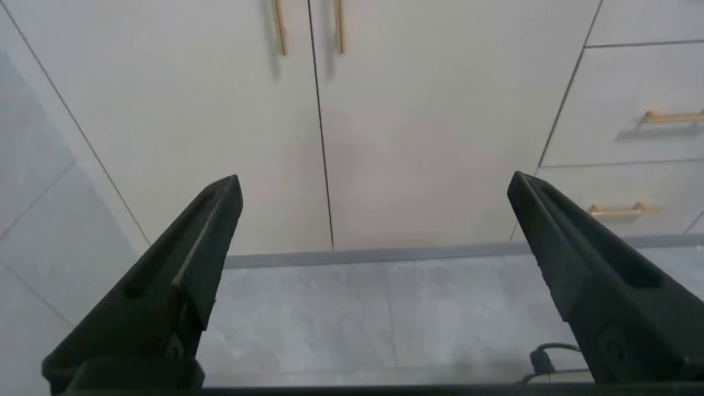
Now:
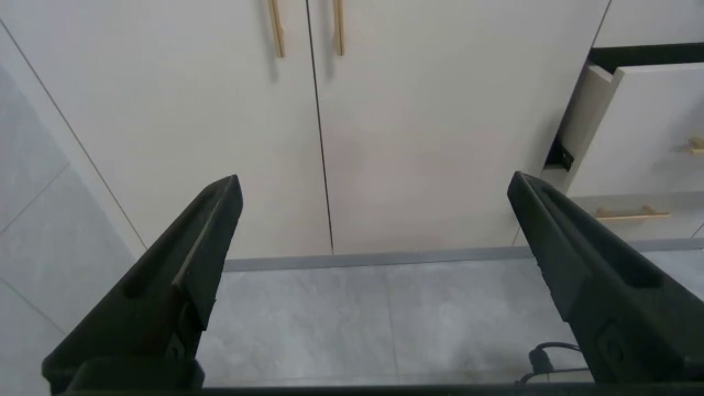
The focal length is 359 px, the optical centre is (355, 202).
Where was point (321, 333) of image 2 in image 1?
[322, 329]
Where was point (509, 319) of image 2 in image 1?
[507, 314]
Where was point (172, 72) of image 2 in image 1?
[177, 70]
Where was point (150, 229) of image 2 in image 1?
[153, 226]
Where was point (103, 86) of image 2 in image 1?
[110, 84]
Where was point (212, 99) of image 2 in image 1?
[216, 97]
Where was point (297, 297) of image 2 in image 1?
[298, 293]
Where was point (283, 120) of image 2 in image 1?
[285, 118]
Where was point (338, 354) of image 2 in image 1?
[338, 349]
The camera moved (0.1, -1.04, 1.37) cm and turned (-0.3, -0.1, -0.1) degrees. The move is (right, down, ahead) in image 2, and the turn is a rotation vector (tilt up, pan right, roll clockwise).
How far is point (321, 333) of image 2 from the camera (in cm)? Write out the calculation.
Match in image 1: (322, 329)
Lens distortion: small
Without the rotation = (322, 329) rotated by (0.3, 0.1, 0.1) degrees = (322, 327)
Disparity in y = 327 - 333 = -6 px, too small to triangulate
Estimated depth ≈ 77.5 cm
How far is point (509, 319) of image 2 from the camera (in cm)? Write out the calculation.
Match in image 1: (507, 314)
Lens distortion: small
Without the rotation = (507, 314) rotated by (0.3, 0.1, 0.1) degrees = (507, 312)
Disparity in y = 312 - 319 = -7 px, too small to triangulate
Estimated depth ≈ 79.5 cm
